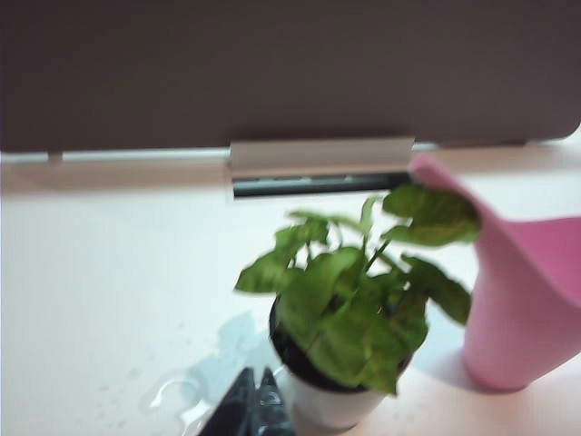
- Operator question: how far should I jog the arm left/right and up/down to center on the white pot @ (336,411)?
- right 1.7in; down 10.4in
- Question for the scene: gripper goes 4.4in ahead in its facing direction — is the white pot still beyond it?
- yes
